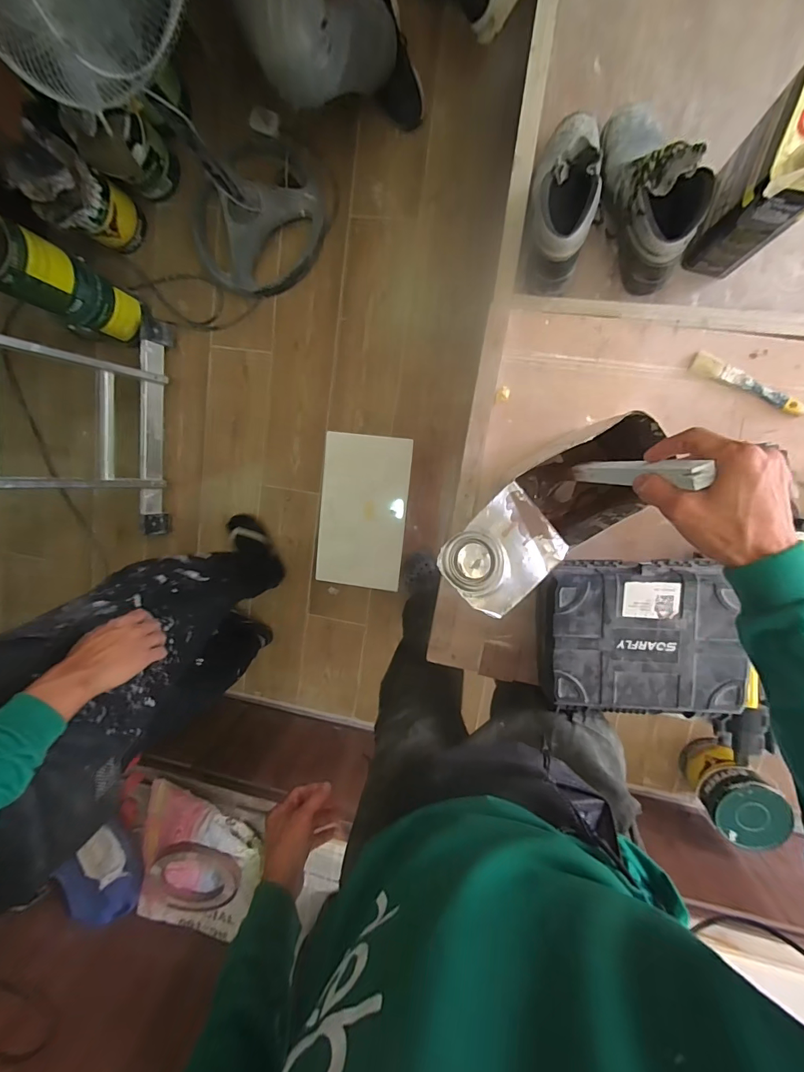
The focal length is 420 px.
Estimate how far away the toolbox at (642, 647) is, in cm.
60.5
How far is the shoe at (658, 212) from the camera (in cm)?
71.3
